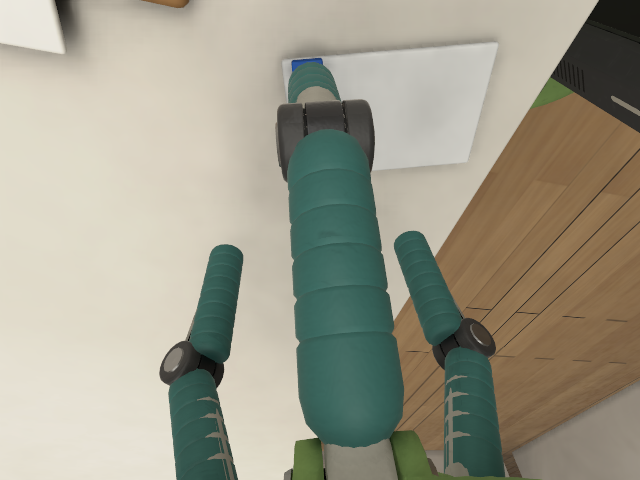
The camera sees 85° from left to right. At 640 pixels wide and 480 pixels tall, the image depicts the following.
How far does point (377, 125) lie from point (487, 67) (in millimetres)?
49

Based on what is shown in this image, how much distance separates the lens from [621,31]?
446mm

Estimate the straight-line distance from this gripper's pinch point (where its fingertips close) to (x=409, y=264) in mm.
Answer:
40

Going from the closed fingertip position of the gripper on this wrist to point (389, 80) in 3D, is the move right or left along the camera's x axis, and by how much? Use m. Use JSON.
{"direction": "right", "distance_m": 0.029}

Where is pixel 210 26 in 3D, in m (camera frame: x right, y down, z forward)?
(-0.040, -0.078, 0.129)

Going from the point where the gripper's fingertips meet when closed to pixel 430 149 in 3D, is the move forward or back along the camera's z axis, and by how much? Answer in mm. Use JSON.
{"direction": "forward", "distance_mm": 36}

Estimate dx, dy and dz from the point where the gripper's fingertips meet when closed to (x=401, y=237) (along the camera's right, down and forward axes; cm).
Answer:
(3.5, 0.7, 1.6)

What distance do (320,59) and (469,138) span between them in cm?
7.9

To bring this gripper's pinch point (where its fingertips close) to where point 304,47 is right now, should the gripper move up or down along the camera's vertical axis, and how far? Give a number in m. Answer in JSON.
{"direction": "up", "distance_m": 0.066}

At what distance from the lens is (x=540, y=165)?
1079 mm

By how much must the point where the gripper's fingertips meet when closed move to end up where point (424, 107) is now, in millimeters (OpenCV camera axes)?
(46, -49, 22)

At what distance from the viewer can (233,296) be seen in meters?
0.130

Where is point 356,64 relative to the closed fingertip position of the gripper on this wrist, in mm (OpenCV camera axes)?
(15, -61, 8)

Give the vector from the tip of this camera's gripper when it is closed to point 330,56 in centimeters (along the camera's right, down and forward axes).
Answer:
(0.5, -6.3, 0.6)

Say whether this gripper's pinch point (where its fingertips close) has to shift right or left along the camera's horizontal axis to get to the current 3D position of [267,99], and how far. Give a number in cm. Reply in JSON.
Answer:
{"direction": "left", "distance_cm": 2.1}

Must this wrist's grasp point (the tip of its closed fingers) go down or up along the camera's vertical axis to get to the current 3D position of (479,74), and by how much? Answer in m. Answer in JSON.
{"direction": "up", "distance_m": 0.060}

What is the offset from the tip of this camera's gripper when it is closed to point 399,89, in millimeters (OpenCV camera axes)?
(34, -54, 16)

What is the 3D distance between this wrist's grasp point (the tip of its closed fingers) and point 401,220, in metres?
0.084

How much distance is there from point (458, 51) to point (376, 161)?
0.055m

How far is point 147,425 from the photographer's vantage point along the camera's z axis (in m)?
0.370
